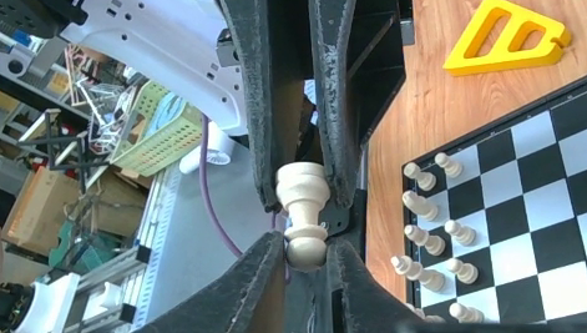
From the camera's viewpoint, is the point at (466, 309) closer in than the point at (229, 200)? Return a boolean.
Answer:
true
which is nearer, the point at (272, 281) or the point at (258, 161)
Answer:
the point at (272, 281)
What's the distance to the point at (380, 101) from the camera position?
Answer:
18.9 cm
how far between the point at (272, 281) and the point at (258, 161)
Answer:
4.1 cm
